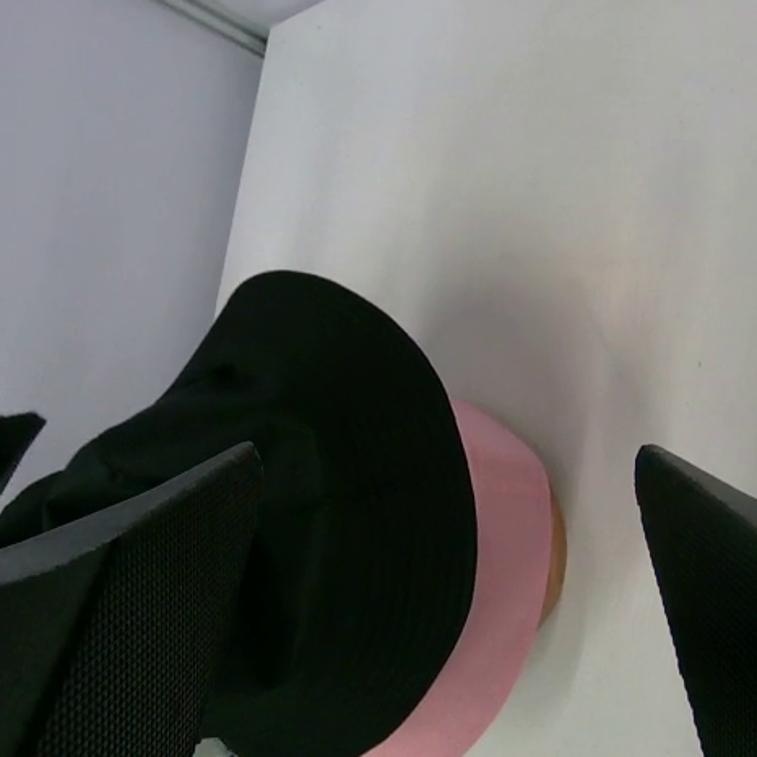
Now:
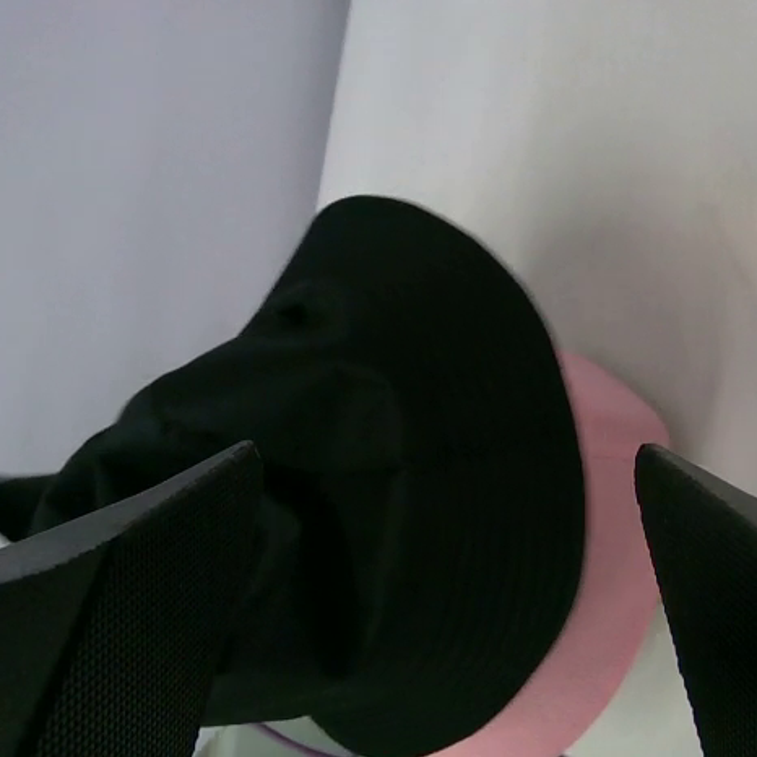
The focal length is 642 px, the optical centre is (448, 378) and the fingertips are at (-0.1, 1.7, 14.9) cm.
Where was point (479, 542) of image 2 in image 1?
[387, 566]
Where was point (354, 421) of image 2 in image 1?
[282, 465]
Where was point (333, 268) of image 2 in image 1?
[257, 333]
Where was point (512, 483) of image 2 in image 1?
[414, 515]
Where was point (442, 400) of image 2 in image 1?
[356, 447]
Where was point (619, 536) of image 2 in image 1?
[507, 564]
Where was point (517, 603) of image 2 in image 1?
[418, 618]
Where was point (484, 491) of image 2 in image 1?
[392, 522]
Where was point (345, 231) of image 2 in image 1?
[264, 301]
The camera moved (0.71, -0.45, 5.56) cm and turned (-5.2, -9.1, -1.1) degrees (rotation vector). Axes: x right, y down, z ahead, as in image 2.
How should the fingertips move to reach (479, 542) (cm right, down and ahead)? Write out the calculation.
Same point in image 1: (387, 566)
Lens distortion: small
Without the rotation = (387, 566) rotated by (5.2, 9.1, 1.1) degrees = (487, 503)
Shift in y = 503 - 542 = -39 px
Pixels from centre = 503 - 378 = 125 px
Depth = (focal length · move down - pixels from centre · move ahead) / shift = (642 · (-0.45) - 125 · 5.56) / (-39) = (-288.9 - 695) / (-39) = -983.9 / (-39) = 25.2 cm
Right of the camera = (x - centre x) · depth / focal length = (479 - 448) · 25.2 / 642 = 1.2 cm
Down from the camera = (y - centre y) · depth / focal length = (542 - 378) · 25.2 / 642 = 6.4 cm
Offset = (right, down, depth) - fingertips = (1.2, 6.4, 25.2) - (-0.1, 1.7, 14.9) = (1.3, 4.7, 10.3) cm
If I closed now, would that point be between the fingertips? no
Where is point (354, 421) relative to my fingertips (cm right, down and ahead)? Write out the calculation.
Same point in image 1: (282, 465)
Lens distortion: small
Without the rotation = (282, 465) rotated by (5.2, 9.1, 1.1) degrees = (387, 402)
Shift in x = 387 - 354 = 33 px
Pixels from centre = 387 - 448 = -61 px
Depth = (focal length · move right - pixels from centre · move ahead) / shift = (642 · 0.71 - (-61) · 5.56) / 33 = (455.82 - (-339.16)) / 33 = 794.98 / 33 = 24.1 cm
Right of the camera = (x - centre x) · depth / focal length = (354 - 448) · 24.1 / 642 = -3.5 cm
Down from the camera = (y - centre y) · depth / focal length = (421 - 378) · 24.1 / 642 = 1.6 cm
Offset = (right, down, depth) - fingertips = (-3.5, 1.6, 24.1) - (-0.1, 1.7, 14.9) = (-3.4, -0.1, 9.2) cm
If I closed now, would that point be between the fingertips? no
